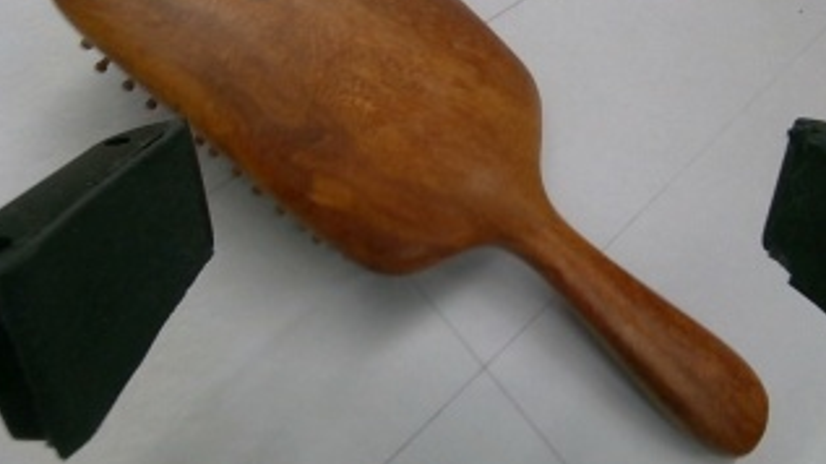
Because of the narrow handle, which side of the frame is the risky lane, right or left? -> Right.
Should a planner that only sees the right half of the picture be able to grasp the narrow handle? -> Yes.
